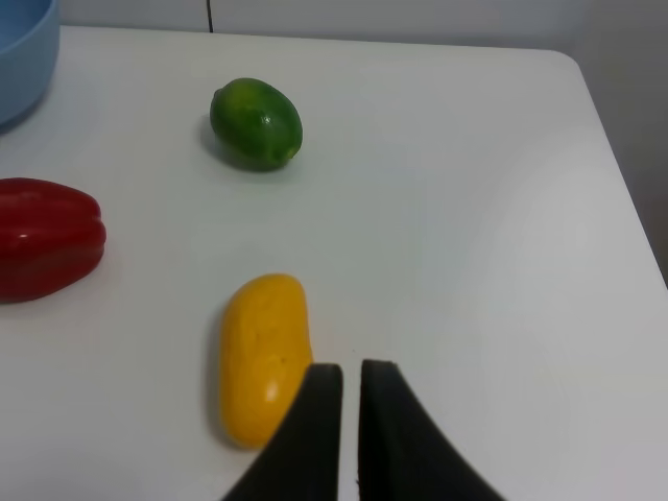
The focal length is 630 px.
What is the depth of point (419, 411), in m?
0.10
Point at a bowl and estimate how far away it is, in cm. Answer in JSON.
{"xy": [22, 68], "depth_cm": 51.2}
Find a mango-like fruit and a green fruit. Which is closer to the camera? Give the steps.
Mango-like fruit: at (265, 344), depth ≈ 37.9 cm
Green fruit: at (256, 122), depth ≈ 50.4 cm
Compare the depths: 37.9 < 50.4
Answer: mango-like fruit
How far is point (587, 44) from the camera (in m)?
0.71
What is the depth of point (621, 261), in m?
0.50
